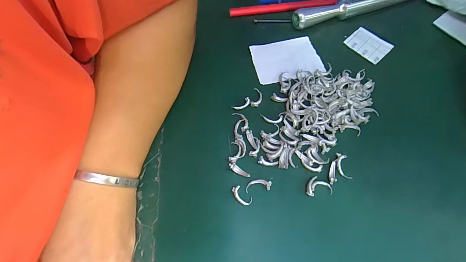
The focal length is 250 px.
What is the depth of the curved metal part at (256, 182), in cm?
22.8
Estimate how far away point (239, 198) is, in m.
0.222
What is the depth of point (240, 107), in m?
0.257
